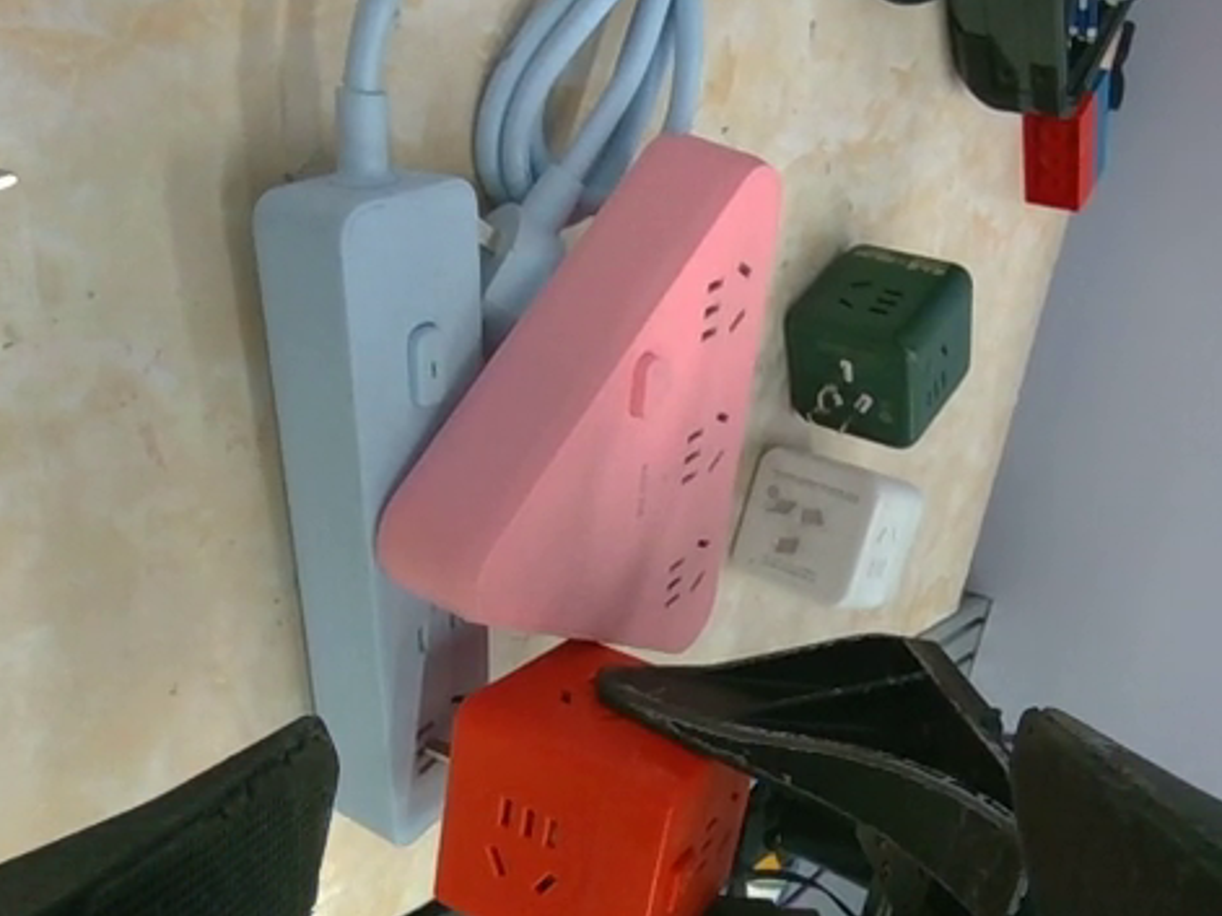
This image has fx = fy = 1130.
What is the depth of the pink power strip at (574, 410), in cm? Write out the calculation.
Real size ≈ 10.7 cm
Opposite edges: (538, 630), (610, 197)
Size in pixels = √((610 - 538)² + (630 - 197)²) = 439 px
Distance from the camera = focal length · real size / size in pixels = 1130 · 10.7 / 439 = 27.5 cm
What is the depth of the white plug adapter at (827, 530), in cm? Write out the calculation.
Real size ≈ 5.4 cm
Opposite edges: (807, 595), (847, 466)
Size in pixels = √((847 - 807)² + (595 - 466)²) = 135 px
Distance from the camera = focal length · real size / size in pixels = 1130 · 5.4 / 135 = 45.2 cm
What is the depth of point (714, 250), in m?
0.268
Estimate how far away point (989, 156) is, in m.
0.572
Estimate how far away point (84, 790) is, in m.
0.253
